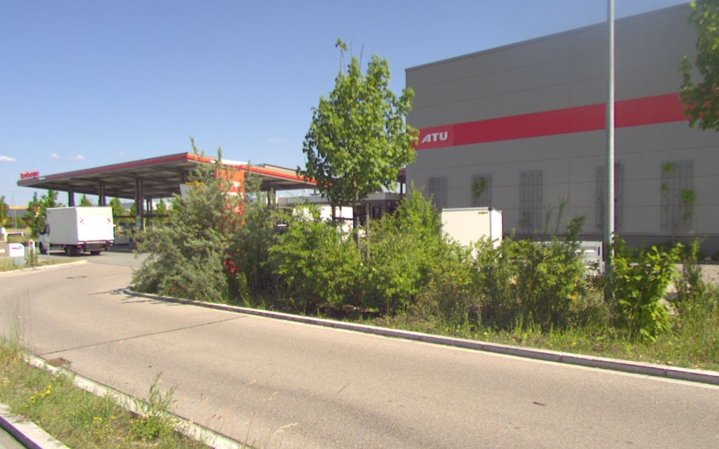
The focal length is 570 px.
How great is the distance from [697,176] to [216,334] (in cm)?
1865

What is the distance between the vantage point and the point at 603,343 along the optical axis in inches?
261

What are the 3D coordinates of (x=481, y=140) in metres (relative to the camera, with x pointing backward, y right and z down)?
(-26.10, 5.63, -3.73)

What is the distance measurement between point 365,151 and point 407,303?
2997mm

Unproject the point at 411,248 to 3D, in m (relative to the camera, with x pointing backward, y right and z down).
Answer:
(-10.04, 0.93, 0.43)

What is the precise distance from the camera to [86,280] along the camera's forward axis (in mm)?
21908

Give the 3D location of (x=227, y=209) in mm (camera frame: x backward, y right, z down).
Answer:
(-14505, -3373, -358)

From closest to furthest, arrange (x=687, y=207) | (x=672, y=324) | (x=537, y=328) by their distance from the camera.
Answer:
(x=672, y=324) < (x=537, y=328) < (x=687, y=207)

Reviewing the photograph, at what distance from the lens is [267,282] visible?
13576mm

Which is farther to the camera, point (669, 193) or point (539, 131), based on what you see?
point (539, 131)

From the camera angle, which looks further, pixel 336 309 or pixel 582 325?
pixel 336 309

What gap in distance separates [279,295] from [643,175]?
15.4m

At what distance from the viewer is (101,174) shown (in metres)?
43.8

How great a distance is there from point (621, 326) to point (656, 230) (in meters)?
15.1

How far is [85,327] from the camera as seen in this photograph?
10.0m

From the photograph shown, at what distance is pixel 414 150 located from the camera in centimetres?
1191

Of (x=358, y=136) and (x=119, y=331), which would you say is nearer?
(x=119, y=331)

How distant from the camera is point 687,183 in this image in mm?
20500

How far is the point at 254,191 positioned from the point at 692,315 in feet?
31.9

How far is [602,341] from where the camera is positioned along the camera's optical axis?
6609mm

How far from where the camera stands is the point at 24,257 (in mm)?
27581

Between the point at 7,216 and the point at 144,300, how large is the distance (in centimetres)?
6216

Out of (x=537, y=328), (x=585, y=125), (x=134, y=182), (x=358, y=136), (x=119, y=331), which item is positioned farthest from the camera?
(x=134, y=182)
